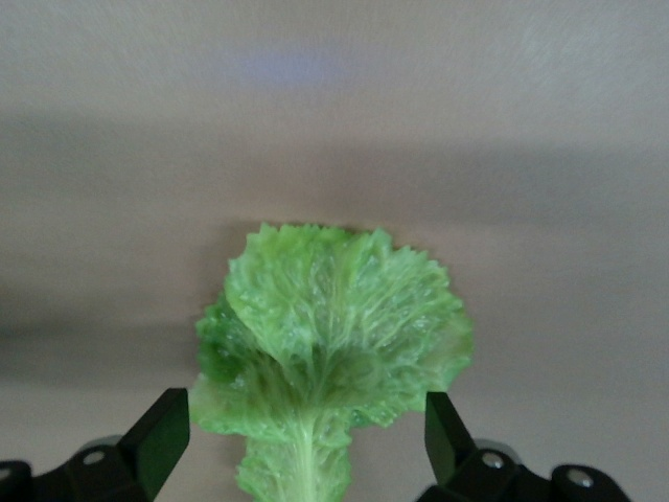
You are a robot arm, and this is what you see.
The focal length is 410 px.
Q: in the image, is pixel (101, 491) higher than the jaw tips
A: No.
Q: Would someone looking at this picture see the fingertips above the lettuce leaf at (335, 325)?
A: No.
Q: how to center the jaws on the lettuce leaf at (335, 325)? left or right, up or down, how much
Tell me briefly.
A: I'd say 1.0 centimetres right and 3.1 centimetres up.
